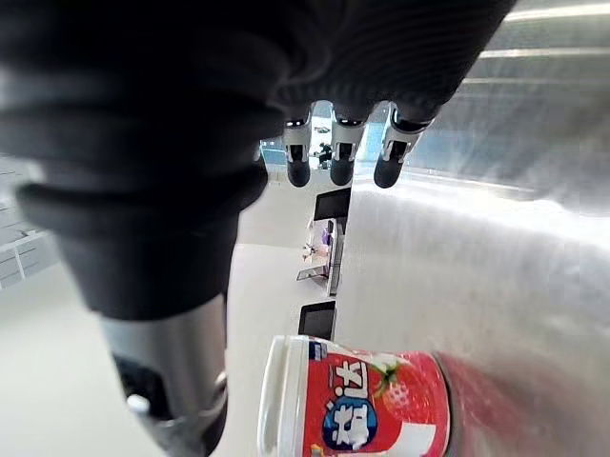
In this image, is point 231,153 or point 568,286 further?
point 568,286

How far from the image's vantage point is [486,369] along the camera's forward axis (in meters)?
0.124

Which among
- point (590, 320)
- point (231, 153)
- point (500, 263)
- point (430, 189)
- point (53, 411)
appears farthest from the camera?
point (53, 411)

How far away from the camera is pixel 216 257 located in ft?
0.192

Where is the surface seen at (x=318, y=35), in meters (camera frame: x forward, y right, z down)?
(0.054, 0.004, -0.038)

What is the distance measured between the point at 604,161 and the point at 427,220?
0.405 feet

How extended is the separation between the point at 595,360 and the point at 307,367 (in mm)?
99

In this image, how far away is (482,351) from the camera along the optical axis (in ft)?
0.420

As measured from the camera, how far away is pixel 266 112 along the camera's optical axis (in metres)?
0.055

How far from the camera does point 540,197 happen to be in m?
0.099

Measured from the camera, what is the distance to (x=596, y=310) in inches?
3.06

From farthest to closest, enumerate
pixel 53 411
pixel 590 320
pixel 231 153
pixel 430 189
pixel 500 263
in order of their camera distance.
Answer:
1. pixel 53 411
2. pixel 430 189
3. pixel 500 263
4. pixel 590 320
5. pixel 231 153

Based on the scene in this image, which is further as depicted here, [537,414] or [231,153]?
[537,414]

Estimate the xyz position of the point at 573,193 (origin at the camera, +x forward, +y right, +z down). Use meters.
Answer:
(0.087, 0.084, -0.014)

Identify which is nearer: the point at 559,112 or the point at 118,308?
the point at 118,308

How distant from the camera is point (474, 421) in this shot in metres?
0.130

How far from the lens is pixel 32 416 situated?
50.77 inches

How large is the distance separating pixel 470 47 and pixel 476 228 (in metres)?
0.094

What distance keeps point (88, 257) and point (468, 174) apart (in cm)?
16.2

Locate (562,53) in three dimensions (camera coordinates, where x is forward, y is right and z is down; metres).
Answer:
(0.092, 0.087, -0.061)

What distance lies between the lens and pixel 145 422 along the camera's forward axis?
2.67 inches

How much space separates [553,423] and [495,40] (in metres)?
0.153

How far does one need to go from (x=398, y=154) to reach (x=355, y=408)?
120 millimetres
